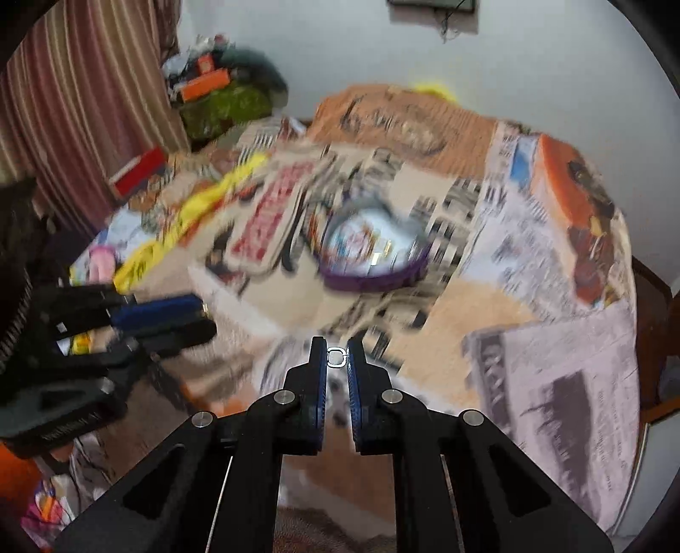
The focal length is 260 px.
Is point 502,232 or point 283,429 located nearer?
point 283,429

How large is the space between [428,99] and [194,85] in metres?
1.24

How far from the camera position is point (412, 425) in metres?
0.07

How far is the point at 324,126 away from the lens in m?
0.48

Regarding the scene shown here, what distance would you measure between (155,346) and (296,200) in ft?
0.83

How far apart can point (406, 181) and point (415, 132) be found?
207mm

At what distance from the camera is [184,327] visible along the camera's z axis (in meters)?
0.12

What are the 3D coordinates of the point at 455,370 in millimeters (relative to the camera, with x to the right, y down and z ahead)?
(85, 61, 159)

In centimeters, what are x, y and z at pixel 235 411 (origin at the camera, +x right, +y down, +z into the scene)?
(-6.3, 8.6, 15.0)

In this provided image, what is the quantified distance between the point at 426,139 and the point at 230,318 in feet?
1.57

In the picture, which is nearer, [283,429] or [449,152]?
[283,429]

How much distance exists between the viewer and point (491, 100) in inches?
33.25

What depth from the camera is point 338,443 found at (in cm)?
13.6

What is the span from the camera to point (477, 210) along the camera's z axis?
0.938 feet

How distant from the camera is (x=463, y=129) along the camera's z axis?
496 mm

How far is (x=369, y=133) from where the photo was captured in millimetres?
455

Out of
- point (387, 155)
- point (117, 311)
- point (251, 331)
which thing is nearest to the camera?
point (117, 311)
